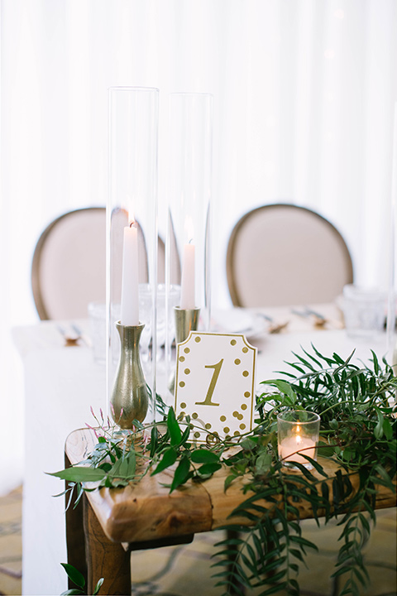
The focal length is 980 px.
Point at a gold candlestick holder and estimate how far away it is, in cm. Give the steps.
Location: (129, 380)
Edge pixels: (129, 428), (130, 326)
Span in the image = sqrt((130 - 129)^2 + (428 - 326)^2) = 102 px
Physical span ≈ 14.6 cm
Distance from the camera = focal length * physical span / span in the image = 980 * 14.6 / 102 = 140.3 cm
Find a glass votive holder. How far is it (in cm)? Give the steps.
Location: (298, 436)
Edge pixels: (295, 466), (299, 410)
Span in the image = sqrt((299 - 295)^2 + (466 - 410)^2) = 56 px
Physical span ≈ 7.2 cm
Distance from the camera = focal length * physical span / span in the image = 980 * 7.2 / 56 = 126.0 cm
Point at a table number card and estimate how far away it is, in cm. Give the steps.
Location: (216, 385)
Edge pixels: (213, 333), (216, 440)
Span in the image = sqrt((216 - 213)^2 + (440 - 333)^2) = 107 px
Physical span ≈ 15.0 cm
Distance from the camera = focal length * physical span / span in the image = 980 * 15.0 / 107 = 137.4 cm
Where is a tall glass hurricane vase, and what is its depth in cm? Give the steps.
Location: (131, 253)
Edge pixels: (129, 427), (131, 87)
Span in the image = sqrt((131 - 129)^2 + (427 - 87)^2) = 340 px
Physical span ≈ 49.0 cm
Distance from the camera = focal length * physical span / span in the image = 980 * 49.0 / 340 = 141.2 cm
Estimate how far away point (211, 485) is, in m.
1.229
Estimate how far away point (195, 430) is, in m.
1.365
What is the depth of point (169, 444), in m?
1.297
